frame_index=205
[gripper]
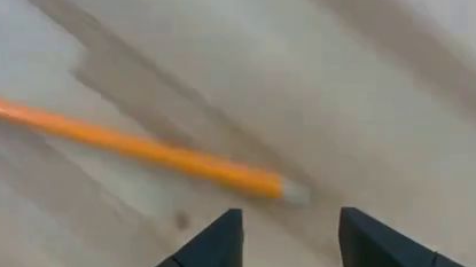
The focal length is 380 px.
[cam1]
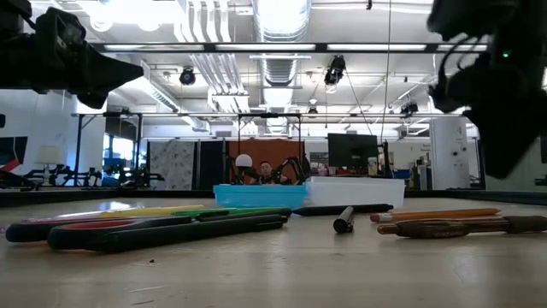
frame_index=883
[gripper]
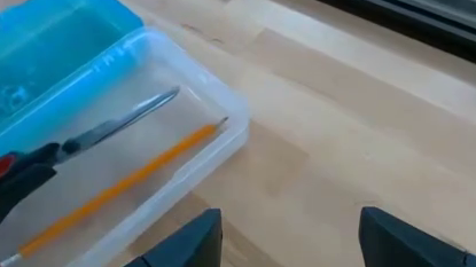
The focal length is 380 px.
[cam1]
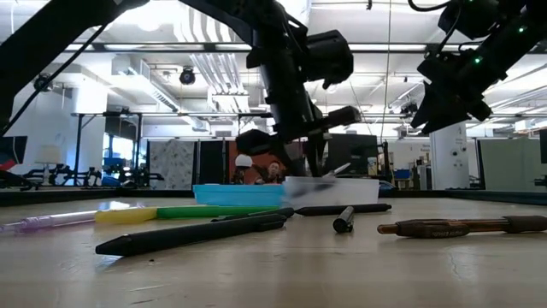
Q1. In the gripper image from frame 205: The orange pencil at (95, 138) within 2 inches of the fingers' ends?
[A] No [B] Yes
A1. A

